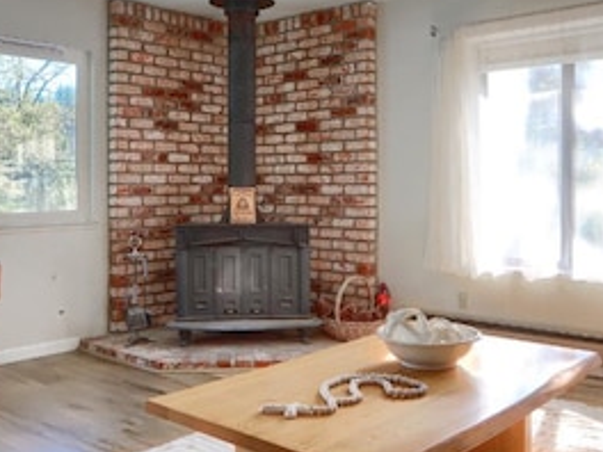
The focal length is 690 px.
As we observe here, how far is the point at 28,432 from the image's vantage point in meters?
2.98

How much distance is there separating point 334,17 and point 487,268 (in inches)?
80.3

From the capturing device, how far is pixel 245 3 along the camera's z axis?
4531 mm

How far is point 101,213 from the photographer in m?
4.62

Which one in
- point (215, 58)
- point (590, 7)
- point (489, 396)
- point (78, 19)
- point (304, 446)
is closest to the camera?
point (304, 446)

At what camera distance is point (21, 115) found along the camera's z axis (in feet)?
13.8

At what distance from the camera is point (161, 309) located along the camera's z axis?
16.1ft

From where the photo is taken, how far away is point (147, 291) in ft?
15.9

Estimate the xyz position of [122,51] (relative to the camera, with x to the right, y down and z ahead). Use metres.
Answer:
(-1.21, -1.18, 4.59)

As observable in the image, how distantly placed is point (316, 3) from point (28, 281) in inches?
105

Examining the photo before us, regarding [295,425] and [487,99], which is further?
[487,99]

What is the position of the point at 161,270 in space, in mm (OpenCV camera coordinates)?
(-1002, 310, 4914)

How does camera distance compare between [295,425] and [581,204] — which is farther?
[581,204]

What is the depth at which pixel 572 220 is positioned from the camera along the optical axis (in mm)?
3944

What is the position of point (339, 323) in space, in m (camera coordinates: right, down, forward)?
(0.24, 0.62, 4.52)

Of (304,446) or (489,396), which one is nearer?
(304,446)

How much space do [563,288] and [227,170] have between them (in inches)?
96.3

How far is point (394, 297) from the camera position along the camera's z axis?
15.4 ft

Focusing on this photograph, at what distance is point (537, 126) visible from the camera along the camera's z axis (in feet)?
13.2

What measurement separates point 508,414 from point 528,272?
2249 millimetres

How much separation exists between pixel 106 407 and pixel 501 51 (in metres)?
2.99

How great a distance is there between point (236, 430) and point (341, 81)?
11.2 feet

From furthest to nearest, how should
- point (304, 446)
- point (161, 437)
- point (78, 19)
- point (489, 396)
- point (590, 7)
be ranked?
point (78, 19)
point (590, 7)
point (161, 437)
point (489, 396)
point (304, 446)
